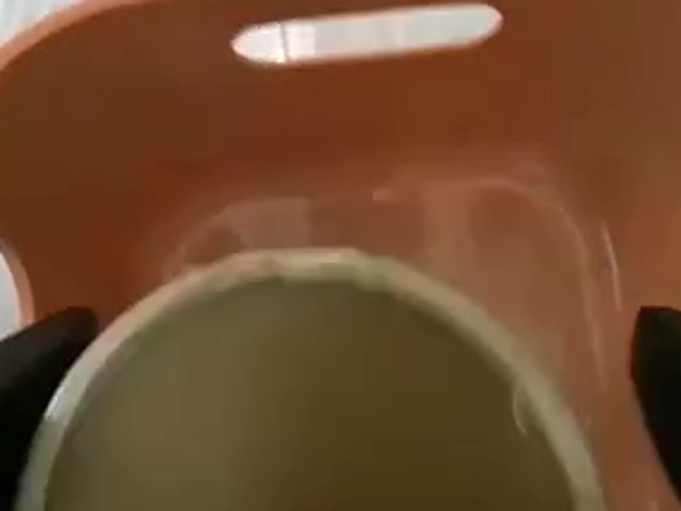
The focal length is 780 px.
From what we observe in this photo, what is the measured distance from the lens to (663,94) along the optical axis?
14.8cm

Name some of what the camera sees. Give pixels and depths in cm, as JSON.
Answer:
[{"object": "orange tray", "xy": [679, 87], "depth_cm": 14.3}, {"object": "tan-lidded jar", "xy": [309, 447], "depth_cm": 8.6}]

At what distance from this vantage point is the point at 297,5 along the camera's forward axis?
12.7 centimetres

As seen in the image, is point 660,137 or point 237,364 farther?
point 660,137

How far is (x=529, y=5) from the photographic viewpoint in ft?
0.436

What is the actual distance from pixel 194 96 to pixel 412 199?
0.064 meters

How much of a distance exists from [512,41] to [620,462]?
0.321ft

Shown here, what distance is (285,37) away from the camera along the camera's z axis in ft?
0.686

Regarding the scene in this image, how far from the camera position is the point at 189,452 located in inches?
3.29

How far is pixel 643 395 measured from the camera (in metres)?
0.108

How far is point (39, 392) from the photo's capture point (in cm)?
8.5

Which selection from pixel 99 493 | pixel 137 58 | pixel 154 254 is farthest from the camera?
pixel 154 254

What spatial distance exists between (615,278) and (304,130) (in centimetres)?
8.0

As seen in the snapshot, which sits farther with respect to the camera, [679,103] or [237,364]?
[679,103]

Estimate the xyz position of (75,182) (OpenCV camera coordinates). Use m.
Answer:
(-0.054, -0.015, 0.153)

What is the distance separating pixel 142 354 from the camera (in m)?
0.082

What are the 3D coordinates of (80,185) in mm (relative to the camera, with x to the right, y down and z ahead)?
(-53, -14, 155)

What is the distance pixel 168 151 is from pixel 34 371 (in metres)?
0.090
